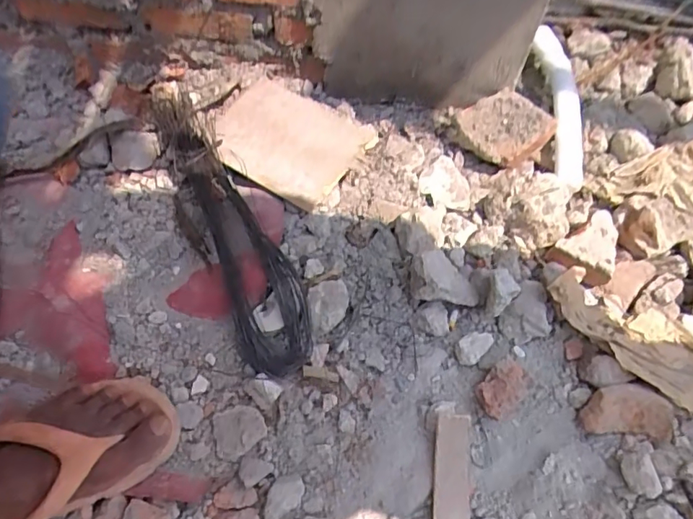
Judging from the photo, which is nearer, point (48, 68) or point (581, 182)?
point (581, 182)

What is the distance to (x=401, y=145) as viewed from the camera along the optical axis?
73.0cm

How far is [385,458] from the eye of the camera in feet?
1.71

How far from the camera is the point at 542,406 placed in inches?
21.87

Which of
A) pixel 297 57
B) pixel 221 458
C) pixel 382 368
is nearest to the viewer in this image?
pixel 221 458

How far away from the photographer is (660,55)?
80.0 cm

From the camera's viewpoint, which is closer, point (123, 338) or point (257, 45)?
point (123, 338)

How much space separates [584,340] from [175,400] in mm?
452

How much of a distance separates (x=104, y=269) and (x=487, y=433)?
1.537 feet

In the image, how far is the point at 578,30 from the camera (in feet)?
2.72

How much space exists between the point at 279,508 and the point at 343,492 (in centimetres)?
6.2

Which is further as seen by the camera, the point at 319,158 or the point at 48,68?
the point at 48,68

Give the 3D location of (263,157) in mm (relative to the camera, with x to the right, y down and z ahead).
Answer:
(-106, -129, 666)

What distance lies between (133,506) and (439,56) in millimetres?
638

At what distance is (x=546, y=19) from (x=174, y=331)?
75.3 cm

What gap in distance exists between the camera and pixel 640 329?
0.58 meters

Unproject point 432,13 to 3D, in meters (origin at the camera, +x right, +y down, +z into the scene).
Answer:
(0.107, -0.305, 0.651)

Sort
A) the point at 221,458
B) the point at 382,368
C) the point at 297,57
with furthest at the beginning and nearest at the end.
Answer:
1. the point at 297,57
2. the point at 382,368
3. the point at 221,458

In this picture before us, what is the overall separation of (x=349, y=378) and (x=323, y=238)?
0.588 ft

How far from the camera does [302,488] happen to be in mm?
502

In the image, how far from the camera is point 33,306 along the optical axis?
57.2cm

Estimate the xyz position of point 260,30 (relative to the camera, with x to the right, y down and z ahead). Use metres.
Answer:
(-0.119, -0.320, 0.733)

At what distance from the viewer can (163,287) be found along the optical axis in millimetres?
613
